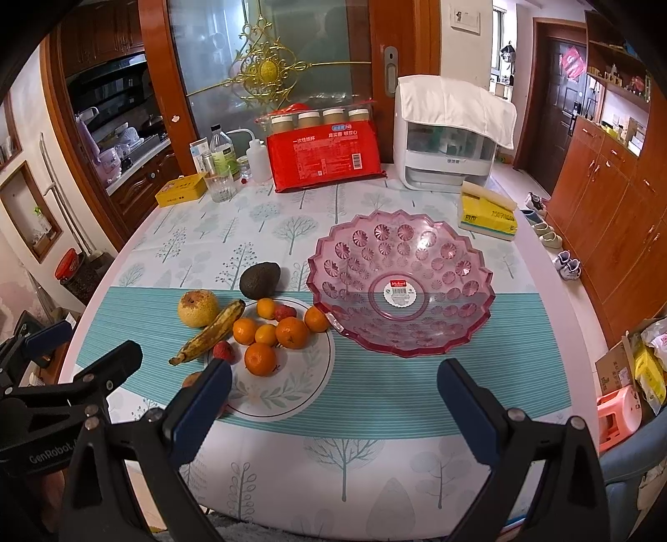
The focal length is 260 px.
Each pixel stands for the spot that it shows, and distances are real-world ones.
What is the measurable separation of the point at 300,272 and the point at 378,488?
0.363 m

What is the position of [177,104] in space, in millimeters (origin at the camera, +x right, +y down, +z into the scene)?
(-525, -613, 567)

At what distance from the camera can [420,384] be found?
31.3 centimetres

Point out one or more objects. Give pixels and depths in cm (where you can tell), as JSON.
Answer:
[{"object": "dark avocado", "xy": [259, 279], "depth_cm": 38.6}, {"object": "white round plate", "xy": [300, 388], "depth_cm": 32.4}, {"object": "yellow pear", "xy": [197, 307], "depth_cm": 35.0}, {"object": "empty pink glass bowl", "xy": [400, 284]}, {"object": "spotted banana", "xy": [211, 332], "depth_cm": 35.0}]

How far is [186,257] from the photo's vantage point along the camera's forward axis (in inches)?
20.03

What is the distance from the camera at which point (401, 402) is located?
30.0cm

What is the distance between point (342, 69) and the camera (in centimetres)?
53.5

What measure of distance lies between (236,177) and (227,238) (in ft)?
1.007

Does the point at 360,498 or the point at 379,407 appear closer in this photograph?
the point at 360,498

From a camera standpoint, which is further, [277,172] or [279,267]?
[277,172]

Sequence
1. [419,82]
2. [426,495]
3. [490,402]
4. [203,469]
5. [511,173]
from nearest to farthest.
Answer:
[490,402] → [426,495] → [203,469] → [419,82] → [511,173]

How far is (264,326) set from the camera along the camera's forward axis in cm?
35.7

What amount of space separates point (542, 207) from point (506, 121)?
6.712ft

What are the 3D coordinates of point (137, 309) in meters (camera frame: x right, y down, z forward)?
(-0.419, 0.049, 0.424)

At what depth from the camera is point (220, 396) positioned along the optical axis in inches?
3.90

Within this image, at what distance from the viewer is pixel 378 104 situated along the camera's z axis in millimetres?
587

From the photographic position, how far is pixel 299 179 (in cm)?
60.2

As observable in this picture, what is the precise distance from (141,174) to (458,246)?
184.4 cm
